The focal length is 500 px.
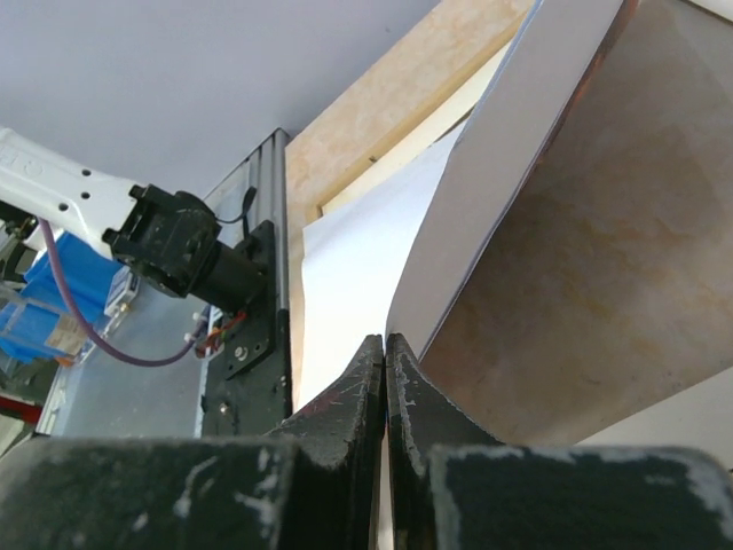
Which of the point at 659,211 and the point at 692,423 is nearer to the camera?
the point at 692,423

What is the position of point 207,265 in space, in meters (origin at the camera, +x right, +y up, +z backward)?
(-0.153, 0.009, -0.493)

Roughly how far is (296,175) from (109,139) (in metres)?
0.30

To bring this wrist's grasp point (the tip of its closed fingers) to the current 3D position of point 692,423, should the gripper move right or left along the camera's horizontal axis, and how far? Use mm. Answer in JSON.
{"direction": "right", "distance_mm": 141}

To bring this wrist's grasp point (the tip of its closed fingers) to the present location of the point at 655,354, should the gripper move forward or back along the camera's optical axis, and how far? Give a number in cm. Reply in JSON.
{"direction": "forward", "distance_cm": 8.9}

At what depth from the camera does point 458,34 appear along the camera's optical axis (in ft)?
1.72

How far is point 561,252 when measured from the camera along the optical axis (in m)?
0.31

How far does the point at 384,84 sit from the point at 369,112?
0.04m

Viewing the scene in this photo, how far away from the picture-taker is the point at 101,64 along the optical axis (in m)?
0.66

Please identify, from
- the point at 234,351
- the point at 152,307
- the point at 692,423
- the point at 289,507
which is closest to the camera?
the point at 289,507

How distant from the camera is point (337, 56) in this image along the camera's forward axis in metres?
0.69

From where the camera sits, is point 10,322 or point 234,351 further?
point 10,322

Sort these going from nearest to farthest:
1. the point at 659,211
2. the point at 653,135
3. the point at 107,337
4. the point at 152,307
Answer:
the point at 659,211
the point at 653,135
the point at 152,307
the point at 107,337

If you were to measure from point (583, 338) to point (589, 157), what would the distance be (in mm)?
132

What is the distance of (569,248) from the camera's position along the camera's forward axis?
30.3 cm

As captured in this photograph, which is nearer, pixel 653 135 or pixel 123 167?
pixel 653 135

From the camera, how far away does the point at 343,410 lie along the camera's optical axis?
0.09m

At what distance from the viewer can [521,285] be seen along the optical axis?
0.32 metres

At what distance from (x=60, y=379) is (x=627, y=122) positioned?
3.101ft

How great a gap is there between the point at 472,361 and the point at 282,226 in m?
0.34

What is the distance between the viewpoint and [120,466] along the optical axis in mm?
33

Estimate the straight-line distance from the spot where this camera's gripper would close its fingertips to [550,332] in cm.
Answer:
17.0

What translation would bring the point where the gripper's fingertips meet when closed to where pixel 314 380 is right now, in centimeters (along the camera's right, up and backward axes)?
(-4.8, -6.5, -25.9)

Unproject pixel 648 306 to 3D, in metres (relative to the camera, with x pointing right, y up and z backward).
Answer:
(0.149, -0.017, -0.251)

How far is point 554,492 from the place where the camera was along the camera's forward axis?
31mm

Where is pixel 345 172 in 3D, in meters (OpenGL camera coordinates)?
(-0.021, 0.106, -0.517)

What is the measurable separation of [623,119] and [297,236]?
343 millimetres
